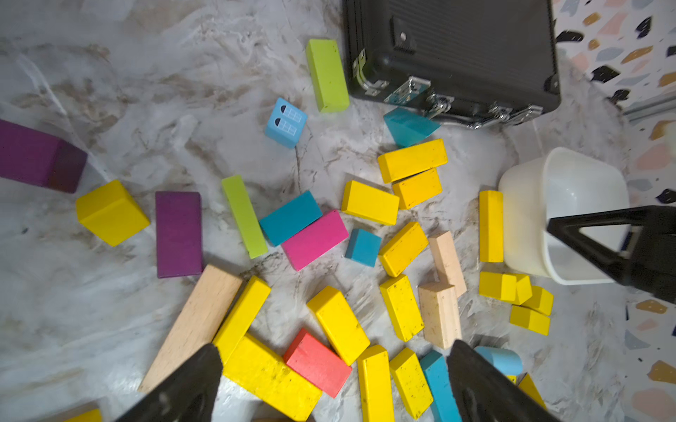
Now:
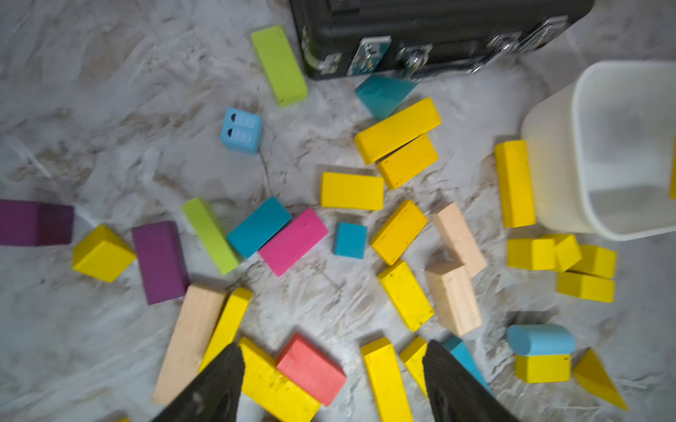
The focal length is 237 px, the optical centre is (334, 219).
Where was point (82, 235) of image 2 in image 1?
[90, 187]
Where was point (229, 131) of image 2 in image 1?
[277, 120]
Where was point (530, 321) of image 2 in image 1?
[490, 344]
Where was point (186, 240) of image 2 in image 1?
[208, 216]
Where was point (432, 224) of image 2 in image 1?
[428, 246]
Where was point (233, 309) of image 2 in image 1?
[255, 295]
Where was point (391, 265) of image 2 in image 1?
[395, 277]
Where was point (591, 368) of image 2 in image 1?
[528, 389]
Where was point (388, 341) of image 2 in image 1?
[383, 348]
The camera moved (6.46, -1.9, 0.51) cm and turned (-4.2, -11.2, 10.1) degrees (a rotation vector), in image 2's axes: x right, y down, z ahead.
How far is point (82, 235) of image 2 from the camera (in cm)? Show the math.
Match in image 1: (90, 187)
Lens distortion: small
With the camera's turn undone = (90, 187) rotated by (4.2, 11.2, -10.1) degrees = (166, 209)
Shift in x = 166 - 82 = 84 px
Pixels from centre = 166 - 334 = -168 px
Depth = (focal length * move right - pixels from centre * move ahead) / shift = (237 * 6.46 - (-168) * 0.51) / 84 = (1531.02 - (-85.68)) / 84 = 1616.7 / 84 = 19.2 cm
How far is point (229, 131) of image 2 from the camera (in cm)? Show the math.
Match in image 1: (277, 120)
Lens distortion: small
With the camera's turn undone = (277, 120) rotated by (4.2, 11.2, -10.1) degrees = (305, 110)
Shift in x = 305 - 229 = 76 px
Pixels from centre = 305 - 334 = -29 px
Depth = (focal length * move right - pixels from centre * move ahead) / shift = (237 * 6.46 - (-29) * 0.51) / 76 = (1531.02 - (-14.79)) / 76 = 1545.81 / 76 = 20.3 cm
